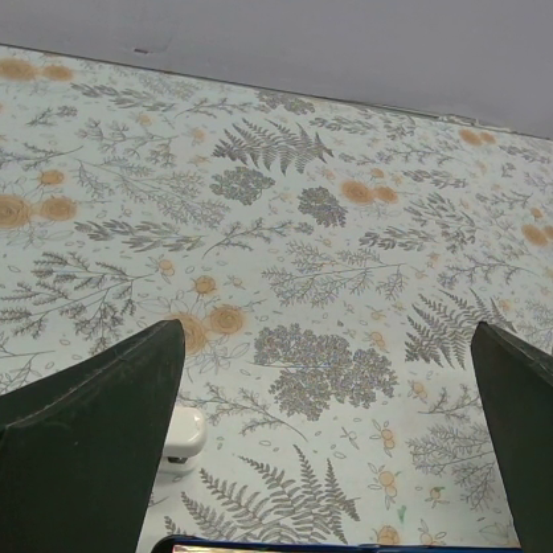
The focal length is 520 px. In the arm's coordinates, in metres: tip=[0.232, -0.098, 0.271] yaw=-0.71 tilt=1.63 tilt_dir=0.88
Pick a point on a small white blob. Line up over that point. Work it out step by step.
Small white blob: at (183, 438)
Spot straight below the gripper: (187, 543)
Error right in the image ≈ -0.017 m
Error up in the image ≈ 0.053 m
Image right, in the arm's axes = (cos(yaw), sin(yaw)) = (cos(-0.71), sin(-0.71)) = (0.758, -0.652)
Image up, in the arm's axes = (-sin(yaw), cos(yaw)) = (0.652, 0.758)
Move = error right * image right + error up * image up = -0.017 * (0.758, -0.652) + 0.053 * (0.652, 0.758) = (0.022, 0.051) m
Target = tip + move = (0.232, -0.098) + (0.022, 0.051) = (0.254, -0.047) m
Distance to move = sqrt(0.022^2 + 0.051^2) = 0.056 m
Lined up already (within 0.02 m)? 0.056 >= 0.02, so no
